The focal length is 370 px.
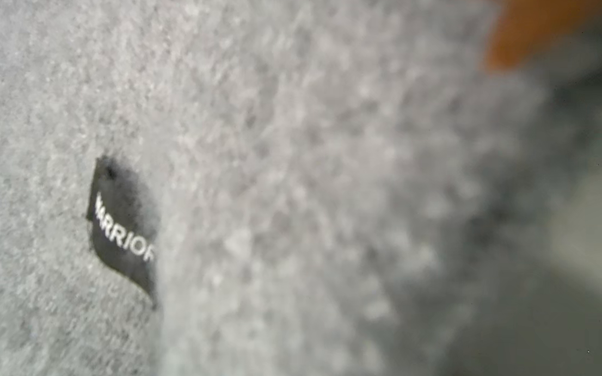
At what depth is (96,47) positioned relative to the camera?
11.5 centimetres

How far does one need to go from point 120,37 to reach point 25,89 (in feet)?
0.251

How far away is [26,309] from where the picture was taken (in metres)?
0.140

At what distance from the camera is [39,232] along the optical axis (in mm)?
136

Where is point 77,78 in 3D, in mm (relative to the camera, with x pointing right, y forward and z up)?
(-85, 122, 38)

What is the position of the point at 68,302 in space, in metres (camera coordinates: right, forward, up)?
(-0.085, 0.127, -0.039)

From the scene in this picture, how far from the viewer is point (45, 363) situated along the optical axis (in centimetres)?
13.3

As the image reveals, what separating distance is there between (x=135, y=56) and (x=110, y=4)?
26 millimetres

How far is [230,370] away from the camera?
7.5 centimetres

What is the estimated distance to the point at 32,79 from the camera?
5.53 inches

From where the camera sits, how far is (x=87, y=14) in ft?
0.387

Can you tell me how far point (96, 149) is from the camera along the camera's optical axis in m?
0.118

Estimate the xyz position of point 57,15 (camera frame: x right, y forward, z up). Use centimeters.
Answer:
(-10.1, 13.0, 6.7)

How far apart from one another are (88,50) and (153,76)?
0.045 meters

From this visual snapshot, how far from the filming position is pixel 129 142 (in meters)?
0.107
